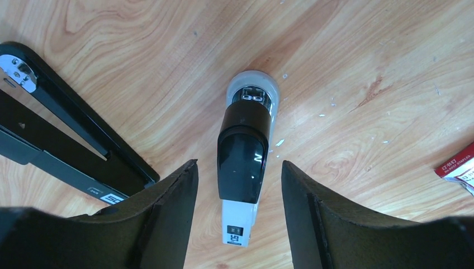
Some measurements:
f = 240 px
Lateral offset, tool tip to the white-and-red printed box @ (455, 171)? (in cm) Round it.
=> 16 cm right
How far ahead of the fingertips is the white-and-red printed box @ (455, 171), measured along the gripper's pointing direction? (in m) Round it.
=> approximately 0.01 m
